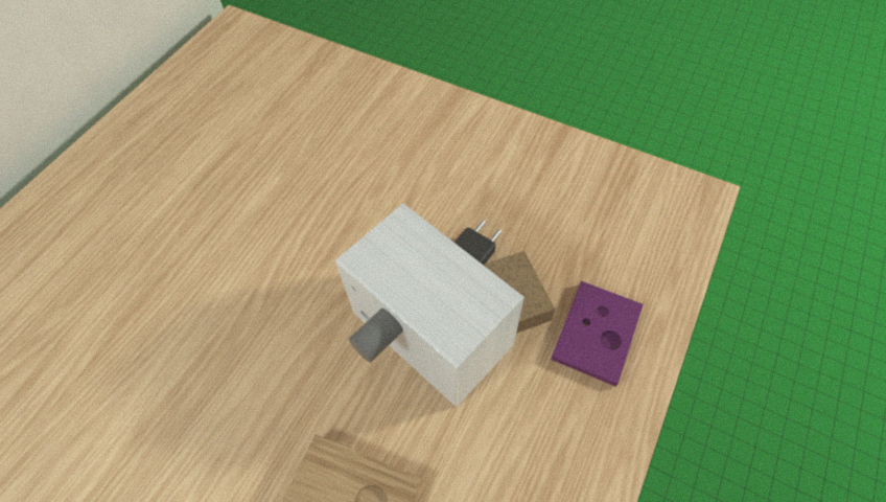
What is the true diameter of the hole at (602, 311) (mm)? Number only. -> 11
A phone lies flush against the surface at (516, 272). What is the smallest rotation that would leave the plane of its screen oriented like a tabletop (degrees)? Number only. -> 0
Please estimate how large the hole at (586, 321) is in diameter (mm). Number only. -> 7
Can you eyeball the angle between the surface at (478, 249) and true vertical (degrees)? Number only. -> 90
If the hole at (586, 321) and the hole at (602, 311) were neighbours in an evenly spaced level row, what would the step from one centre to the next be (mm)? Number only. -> 19
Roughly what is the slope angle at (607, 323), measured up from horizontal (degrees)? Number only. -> 0
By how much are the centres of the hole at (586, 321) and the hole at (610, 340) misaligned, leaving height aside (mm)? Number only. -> 26
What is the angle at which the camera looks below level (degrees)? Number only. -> 59
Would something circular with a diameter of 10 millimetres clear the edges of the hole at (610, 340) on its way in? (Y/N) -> Y
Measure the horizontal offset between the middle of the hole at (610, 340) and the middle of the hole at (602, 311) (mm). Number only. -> 28
